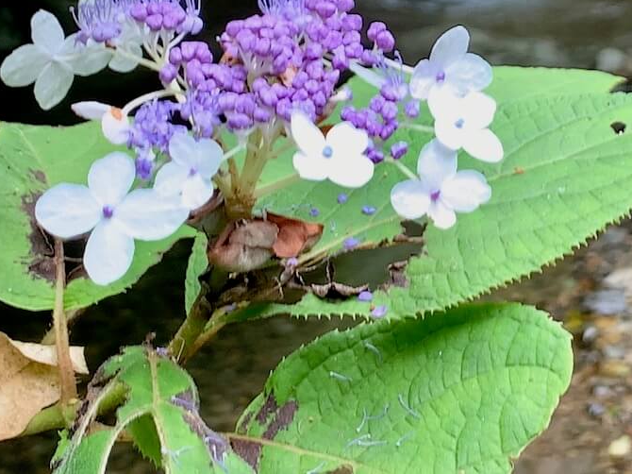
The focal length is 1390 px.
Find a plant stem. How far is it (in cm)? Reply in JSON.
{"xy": [61, 330], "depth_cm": 31.5}
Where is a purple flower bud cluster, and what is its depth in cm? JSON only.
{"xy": [140, 8], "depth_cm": 28.8}
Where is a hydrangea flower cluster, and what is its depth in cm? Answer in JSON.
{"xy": [250, 110], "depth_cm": 27.5}
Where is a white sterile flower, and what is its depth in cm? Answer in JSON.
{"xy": [108, 216], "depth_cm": 26.6}
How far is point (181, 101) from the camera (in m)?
0.280
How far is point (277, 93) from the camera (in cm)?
27.6
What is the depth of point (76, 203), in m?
0.265
